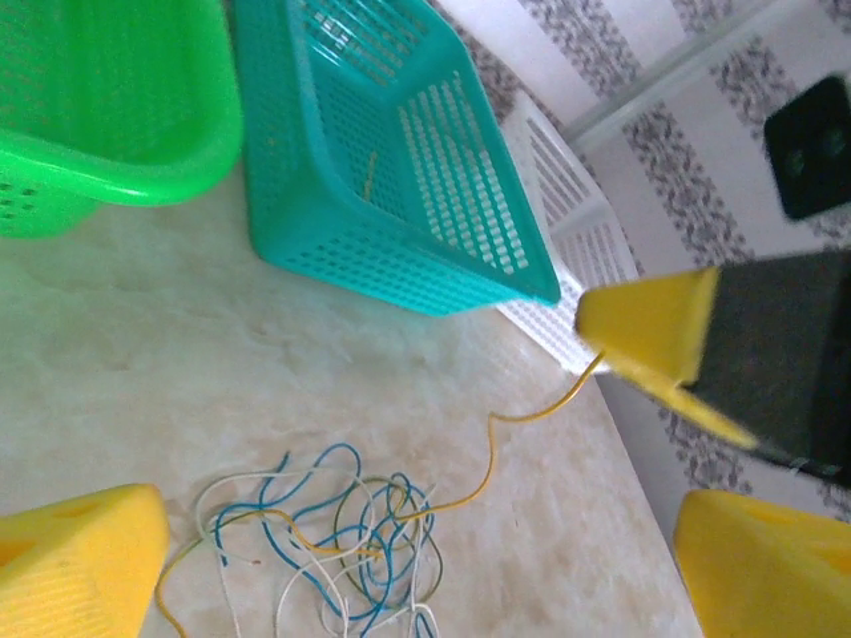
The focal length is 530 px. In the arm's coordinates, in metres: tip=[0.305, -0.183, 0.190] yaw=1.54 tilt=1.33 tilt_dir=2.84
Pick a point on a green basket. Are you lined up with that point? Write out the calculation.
Green basket: pixel (120, 96)
Spot straight below the gripper: below the image
Gap right in the image ≈ -0.089 m
Gap up in the image ≈ 0.225 m
Image right, in the arm's axes = (cos(yaw), sin(yaw)) = (cos(1.54), sin(1.54)) = (0.031, 1.000)
Image up, in the arm's axes = (-sin(yaw), cos(yaw)) = (-1.000, 0.031)
Move = gap right · image right + gap up · image up = -0.089 · (0.031, 1.000) + 0.225 · (-1.000, 0.031) = (-0.228, -0.082) m
New position = tip + move = (0.305, -0.183) + (-0.228, -0.082) = (0.077, -0.265) m
Length of the move = √((-0.228)² + (-0.082)²) = 0.242 m
Lined up (within 0.02 m)? 0.242 ≥ 0.02, so no
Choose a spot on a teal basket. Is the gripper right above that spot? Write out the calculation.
Teal basket: pixel (386, 192)
Spot straight below the gripper: below the image
Gap right in the image ≈ 0.116 m
Gap up in the image ≈ 0.397 m
Image right, in the arm's axes = (cos(yaw), sin(yaw)) = (cos(1.54), sin(1.54)) = (0.031, 1.000)
Image up, in the arm's axes = (-sin(yaw), cos(yaw)) = (-1.000, 0.031)
Move = gap right · image right + gap up · image up = 0.116 · (0.031, 1.000) + 0.397 · (-1.000, 0.031) = (-0.393, 0.128) m
New position = tip + move = (0.305, -0.183) + (-0.393, 0.128) = (-0.088, -0.055) m
Length of the move = √((-0.393)² + 0.128²) = 0.413 m
Lined up (within 0.02 m)? 0.413 ≥ 0.02, so no
